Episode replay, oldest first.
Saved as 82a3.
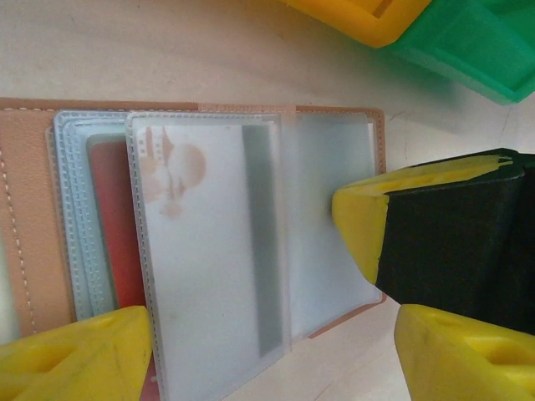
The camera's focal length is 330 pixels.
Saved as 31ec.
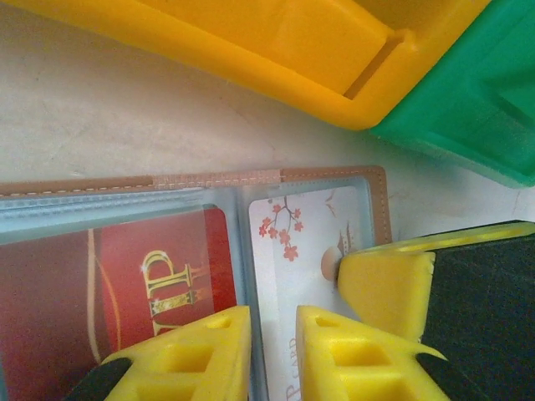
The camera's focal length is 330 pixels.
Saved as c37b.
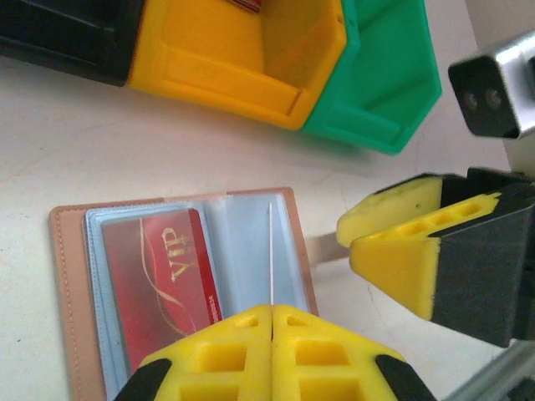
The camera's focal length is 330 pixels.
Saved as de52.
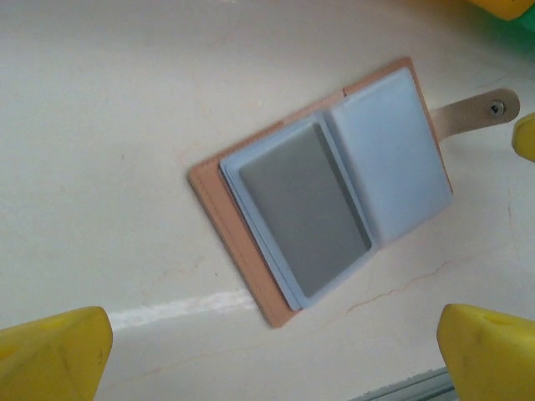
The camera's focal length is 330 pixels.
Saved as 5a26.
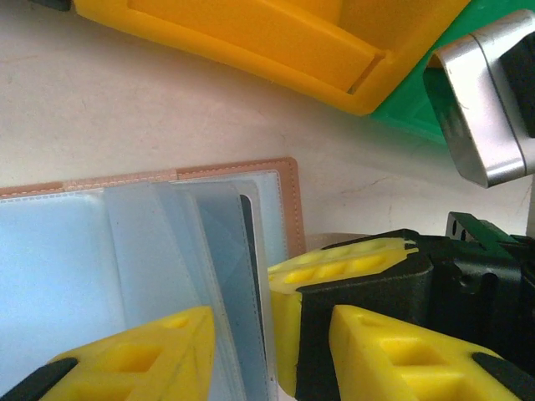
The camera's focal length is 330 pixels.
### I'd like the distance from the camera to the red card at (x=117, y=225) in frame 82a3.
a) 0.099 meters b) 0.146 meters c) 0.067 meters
a)

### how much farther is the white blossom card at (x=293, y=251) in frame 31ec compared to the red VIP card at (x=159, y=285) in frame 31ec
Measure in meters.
0.027 meters

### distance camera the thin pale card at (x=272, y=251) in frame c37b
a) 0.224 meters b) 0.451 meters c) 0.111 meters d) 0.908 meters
a)

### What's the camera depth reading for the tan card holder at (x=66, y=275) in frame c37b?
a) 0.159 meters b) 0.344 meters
a)

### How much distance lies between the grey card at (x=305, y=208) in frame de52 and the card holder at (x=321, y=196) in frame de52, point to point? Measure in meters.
0.012 meters

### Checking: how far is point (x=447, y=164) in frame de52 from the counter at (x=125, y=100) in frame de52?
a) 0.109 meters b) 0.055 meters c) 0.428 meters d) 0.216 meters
d)

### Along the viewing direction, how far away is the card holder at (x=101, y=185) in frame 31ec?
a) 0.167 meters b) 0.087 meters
b)

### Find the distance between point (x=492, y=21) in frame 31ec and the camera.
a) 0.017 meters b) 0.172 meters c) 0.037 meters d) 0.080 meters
d)

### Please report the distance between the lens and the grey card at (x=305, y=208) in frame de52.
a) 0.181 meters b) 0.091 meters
a)

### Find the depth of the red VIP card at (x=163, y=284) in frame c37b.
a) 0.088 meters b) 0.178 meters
b)

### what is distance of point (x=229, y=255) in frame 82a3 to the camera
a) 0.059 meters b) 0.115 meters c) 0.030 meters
b)

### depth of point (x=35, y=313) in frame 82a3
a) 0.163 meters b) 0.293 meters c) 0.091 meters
c)

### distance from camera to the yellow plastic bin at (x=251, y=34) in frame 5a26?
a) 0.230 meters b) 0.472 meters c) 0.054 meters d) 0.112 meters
d)

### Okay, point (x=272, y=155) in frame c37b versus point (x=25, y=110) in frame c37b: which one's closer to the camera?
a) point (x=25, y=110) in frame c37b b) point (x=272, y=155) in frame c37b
a)

